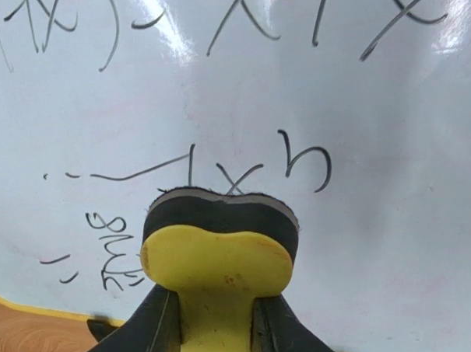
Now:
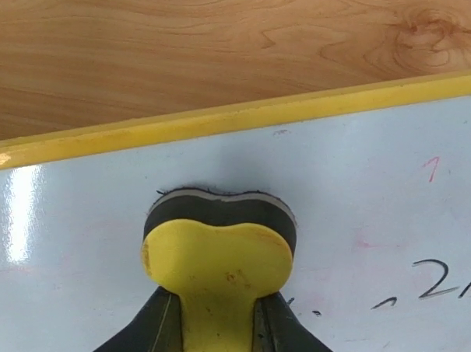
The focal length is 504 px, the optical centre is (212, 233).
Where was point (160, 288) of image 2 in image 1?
on the gripper
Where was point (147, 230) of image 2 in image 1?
moved
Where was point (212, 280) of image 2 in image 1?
moved
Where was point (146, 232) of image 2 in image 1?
moved
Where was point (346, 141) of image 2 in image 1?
out of view
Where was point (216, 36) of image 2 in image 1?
out of view
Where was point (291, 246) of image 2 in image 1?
moved
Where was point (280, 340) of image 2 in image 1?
on the gripper
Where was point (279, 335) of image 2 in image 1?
on the gripper
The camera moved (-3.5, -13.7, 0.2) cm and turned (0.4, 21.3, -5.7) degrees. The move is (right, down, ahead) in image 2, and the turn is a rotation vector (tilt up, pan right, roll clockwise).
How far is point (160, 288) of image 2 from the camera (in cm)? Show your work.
Same point in image 1: it moves with the camera, so can't triangulate
Depth ≈ 13.1 cm
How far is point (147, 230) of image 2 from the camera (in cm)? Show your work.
Same point in image 1: it moved, so can't triangulate
Depth ≈ 12.0 cm
